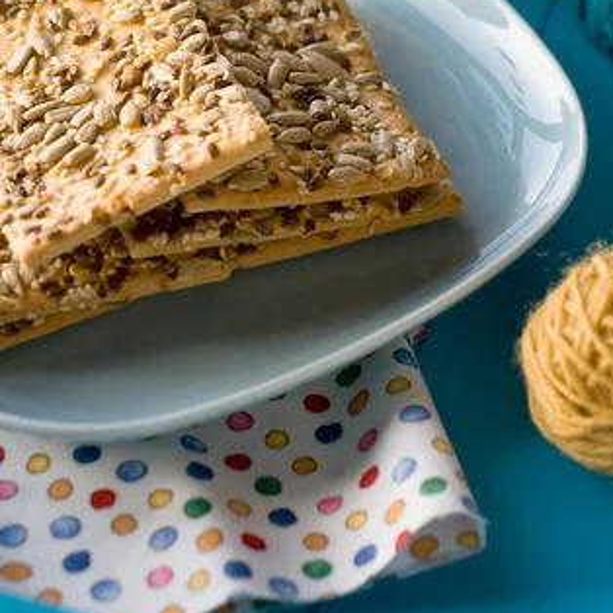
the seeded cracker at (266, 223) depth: 0.636 metres
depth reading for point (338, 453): 0.622 metres
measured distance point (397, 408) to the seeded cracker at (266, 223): 0.054 metres
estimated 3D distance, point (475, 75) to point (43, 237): 0.137 metres
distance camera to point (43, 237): 0.610 metres
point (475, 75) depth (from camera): 0.693 metres
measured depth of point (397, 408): 0.625 metres
